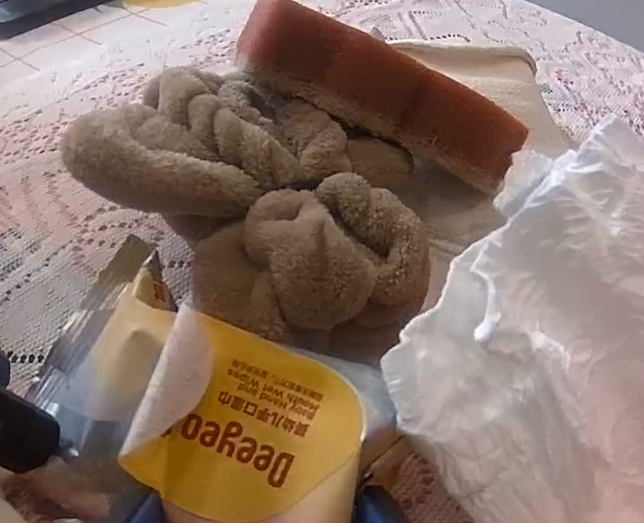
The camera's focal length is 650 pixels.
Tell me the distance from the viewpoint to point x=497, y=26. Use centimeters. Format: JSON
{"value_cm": 45.8}
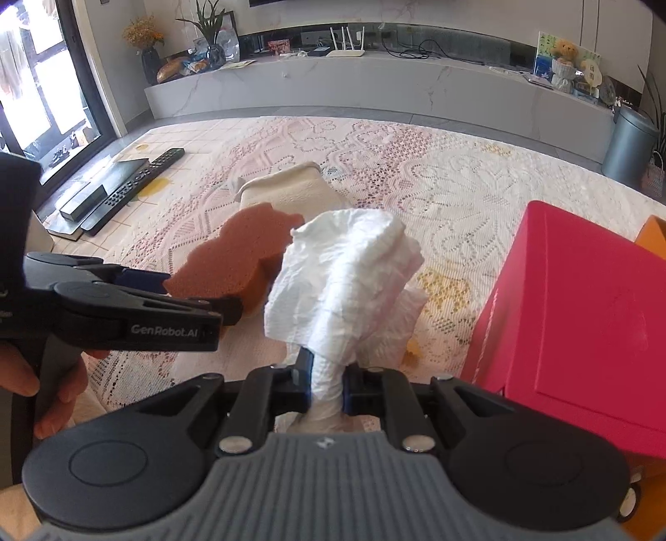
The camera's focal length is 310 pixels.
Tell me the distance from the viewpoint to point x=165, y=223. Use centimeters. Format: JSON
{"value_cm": 34.0}
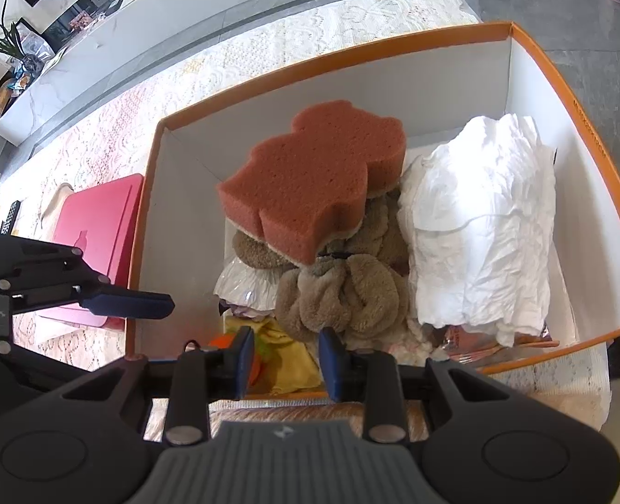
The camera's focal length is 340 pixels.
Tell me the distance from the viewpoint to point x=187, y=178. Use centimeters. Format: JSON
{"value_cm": 27.7}
